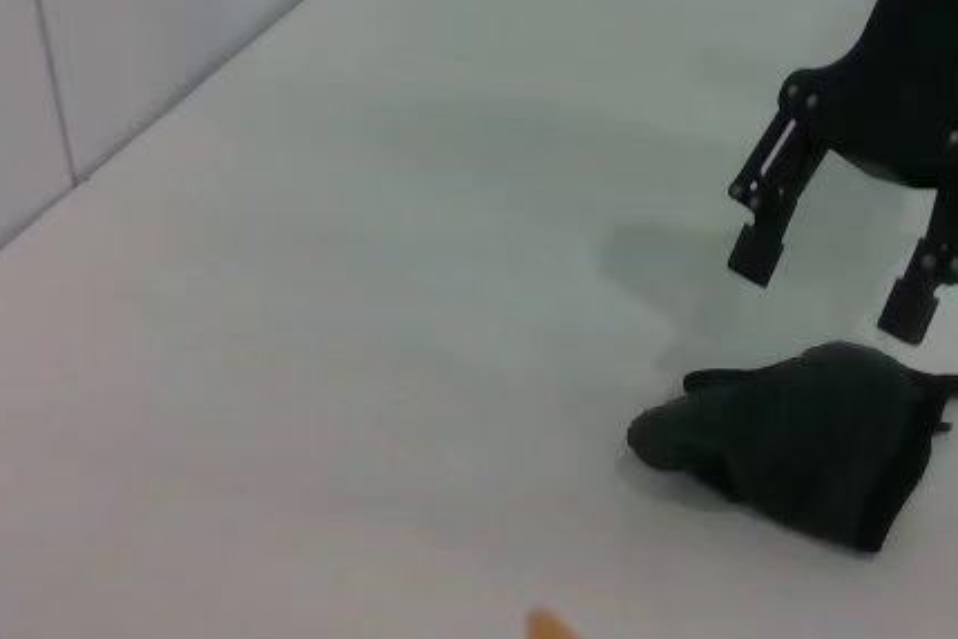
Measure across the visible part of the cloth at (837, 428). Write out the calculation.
True size ≈ 7.8 cm
Endpoints: (823, 539), (848, 344)
Size in pixels = sqrt((848 - 823)^2 + (539 - 344)^2) = 197 px
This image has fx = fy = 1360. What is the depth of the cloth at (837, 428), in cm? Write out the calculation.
Depth = focal length * true size / size in pixels = 1360 * 7.8 / 197 = 53.8 cm
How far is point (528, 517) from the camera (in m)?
0.495
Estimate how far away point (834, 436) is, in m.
0.500
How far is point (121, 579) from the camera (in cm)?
46.5
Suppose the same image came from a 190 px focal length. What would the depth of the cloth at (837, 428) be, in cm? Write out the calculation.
Depth = focal length * true size / size in pixels = 190 * 7.8 / 197 = 7.5 cm
